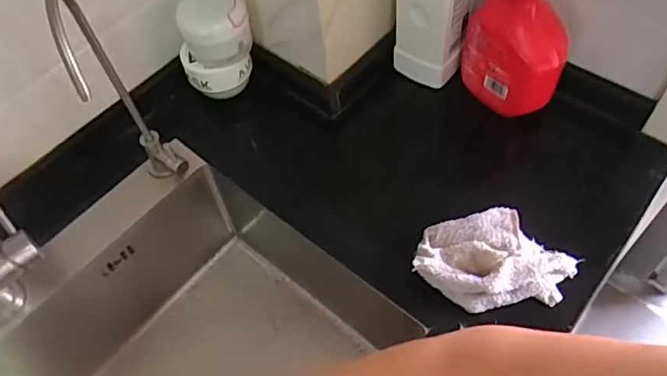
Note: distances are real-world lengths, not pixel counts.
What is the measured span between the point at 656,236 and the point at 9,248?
1174mm

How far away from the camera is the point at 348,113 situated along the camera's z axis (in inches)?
28.16

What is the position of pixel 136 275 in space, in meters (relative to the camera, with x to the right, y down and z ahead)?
(-0.253, 0.112, 0.706)

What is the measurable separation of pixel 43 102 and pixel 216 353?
15.24 inches

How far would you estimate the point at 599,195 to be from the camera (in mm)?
668

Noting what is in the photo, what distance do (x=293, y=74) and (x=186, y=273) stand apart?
31.9 centimetres

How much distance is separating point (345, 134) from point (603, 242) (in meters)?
0.339

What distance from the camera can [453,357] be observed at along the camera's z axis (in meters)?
0.276

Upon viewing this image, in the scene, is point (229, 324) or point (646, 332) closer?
point (229, 324)

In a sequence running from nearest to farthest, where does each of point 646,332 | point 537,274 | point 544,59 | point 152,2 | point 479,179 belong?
point 537,274, point 544,59, point 152,2, point 479,179, point 646,332

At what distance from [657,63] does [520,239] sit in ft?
0.801

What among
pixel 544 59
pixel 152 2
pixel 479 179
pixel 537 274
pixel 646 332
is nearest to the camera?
pixel 537 274

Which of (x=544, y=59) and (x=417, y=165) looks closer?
(x=544, y=59)

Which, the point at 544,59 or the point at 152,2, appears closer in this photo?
the point at 544,59

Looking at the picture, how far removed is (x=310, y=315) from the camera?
751mm

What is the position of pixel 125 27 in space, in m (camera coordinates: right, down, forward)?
(-0.262, -0.202, 0.689)

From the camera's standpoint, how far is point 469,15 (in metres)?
0.675

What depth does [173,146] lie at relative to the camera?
0.699 m

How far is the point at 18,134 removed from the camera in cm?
61.5

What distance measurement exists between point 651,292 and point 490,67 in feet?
2.811

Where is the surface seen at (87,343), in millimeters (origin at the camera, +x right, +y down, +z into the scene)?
(-312, 197, 698)

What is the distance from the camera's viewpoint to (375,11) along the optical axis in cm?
68.7

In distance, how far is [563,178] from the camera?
2.302 feet
